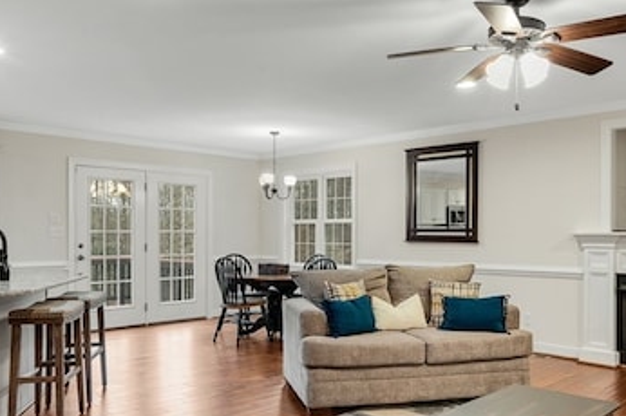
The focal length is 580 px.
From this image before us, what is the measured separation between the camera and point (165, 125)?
21.6 feet

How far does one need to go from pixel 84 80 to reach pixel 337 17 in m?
2.41

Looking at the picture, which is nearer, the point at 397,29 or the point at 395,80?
the point at 397,29

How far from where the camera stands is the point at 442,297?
14.8ft

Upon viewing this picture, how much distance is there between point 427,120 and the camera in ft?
20.3

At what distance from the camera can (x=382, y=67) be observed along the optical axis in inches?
170

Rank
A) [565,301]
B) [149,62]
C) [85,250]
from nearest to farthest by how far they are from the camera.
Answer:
[149,62] < [565,301] < [85,250]

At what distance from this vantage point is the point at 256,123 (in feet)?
21.2

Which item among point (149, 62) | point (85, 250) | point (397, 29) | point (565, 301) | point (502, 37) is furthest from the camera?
point (85, 250)

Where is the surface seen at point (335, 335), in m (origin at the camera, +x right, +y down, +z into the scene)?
(0.16, 0.90, 4.05)

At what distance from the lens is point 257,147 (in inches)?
318

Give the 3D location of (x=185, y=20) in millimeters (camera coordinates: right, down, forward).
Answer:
(-717, -1059, 3416)

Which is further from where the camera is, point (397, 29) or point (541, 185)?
point (541, 185)

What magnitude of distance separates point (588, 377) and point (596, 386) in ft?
1.01

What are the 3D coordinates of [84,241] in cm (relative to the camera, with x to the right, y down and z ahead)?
(-269, 41, 703)

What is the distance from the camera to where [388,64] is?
4.22m

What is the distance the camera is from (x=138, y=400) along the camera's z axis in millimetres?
4149

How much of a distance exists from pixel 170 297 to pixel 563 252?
4924 millimetres

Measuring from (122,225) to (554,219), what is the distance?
16.6 ft

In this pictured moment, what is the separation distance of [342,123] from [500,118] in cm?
167

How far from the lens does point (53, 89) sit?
16.6 feet

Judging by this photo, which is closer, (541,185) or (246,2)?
(246,2)

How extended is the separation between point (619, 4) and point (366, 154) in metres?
4.54
